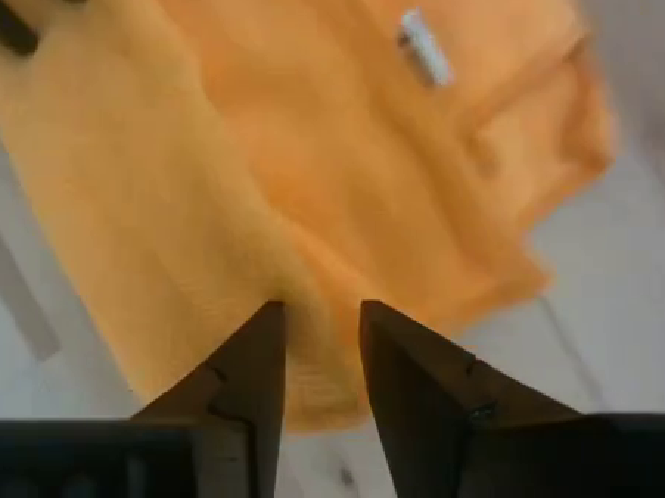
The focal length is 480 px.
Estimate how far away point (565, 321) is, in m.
0.139
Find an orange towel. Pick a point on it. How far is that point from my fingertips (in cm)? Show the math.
Where the fingertips would meet: at (321, 316), depth ~ 10.9 cm
Orange towel: at (249, 168), depth ~ 12.8 cm
Ahead = object depth - fingertip depth = 12.8 - 10.9 = 1.9 cm
Right of the fingertips ~ -1.7 cm
Down from the fingertips ~ -3.6 cm
Distance = sqrt(ahead**2 + right**2 + down**2) = sqrt(1.9**2 + (-1.7)**2 + (-3.6)**2) = 4.4 cm
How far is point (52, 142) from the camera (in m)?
0.141
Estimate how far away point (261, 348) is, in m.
0.079
